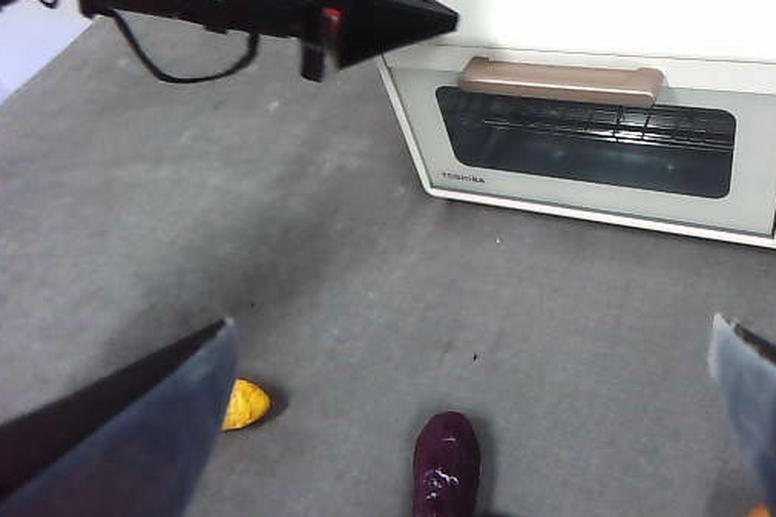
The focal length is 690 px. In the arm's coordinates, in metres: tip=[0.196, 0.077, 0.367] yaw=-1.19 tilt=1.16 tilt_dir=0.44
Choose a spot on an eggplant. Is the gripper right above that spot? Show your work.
Eggplant: at (442, 482)
Where the gripper would land: below the image
Offset right in the image ≈ -0.068 m
Offset up in the image ≈ 0.110 m
Image right, in the arm's axes = (cos(yaw), sin(yaw)) = (cos(-1.19), sin(-1.19)) = (0.372, -0.928)
Image up, in the arm's axes = (-sin(yaw), cos(yaw)) = (0.928, 0.372)
Move = offset right × image right + offset up × image up = -0.068 × (0.372, -0.928) + 0.110 × (0.928, 0.372) = (0.077, 0.104) m
Goal = tip + move = (0.196, 0.077) + (0.077, 0.104) = (0.273, 0.181) m
Distance to move = √(0.077² + 0.104²) = 0.129 m
Lined up (within 0.02 m)? 0.129 ≥ 0.02, so no
